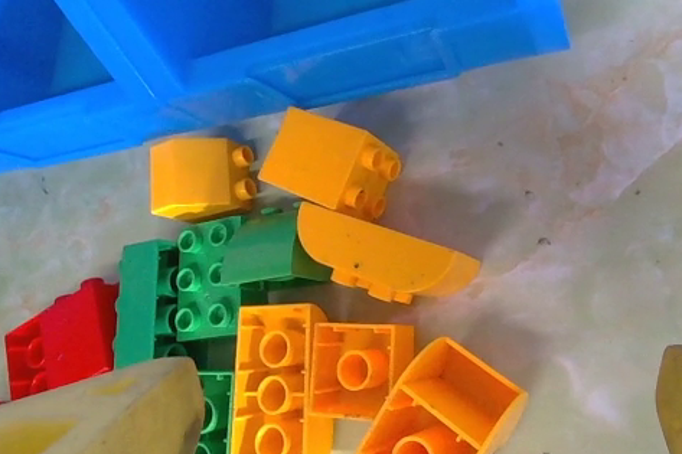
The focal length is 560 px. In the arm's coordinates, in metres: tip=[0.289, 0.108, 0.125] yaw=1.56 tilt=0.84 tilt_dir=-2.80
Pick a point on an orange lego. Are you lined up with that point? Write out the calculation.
Orange lego: at (450, 411)
Spot straight below the gripper: (551, 366)
Error right in the image: about -0.026 m
Error up in the image: about -0.012 m
Image right, in the arm's axes = (cos(yaw), sin(yaw)) = (cos(1.56), sin(1.56)) = (0.011, 1.000)
Image up, in the arm's axes = (-sin(yaw), cos(yaw)) = (-1.000, 0.011)
Move = error right * image right + error up * image up = -0.026 * (0.011, 1.000) + (-0.012) * (-1.000, 0.011) = (0.012, -0.026) m
Target = tip + move = (0.289, 0.108) + (0.012, -0.026) = (0.301, 0.082) m
Distance to move = sqrt(0.012^2 + (-0.026)^2) = 0.029 m
Lined up (within 0.02 m)? 0.029 >= 0.02, so no
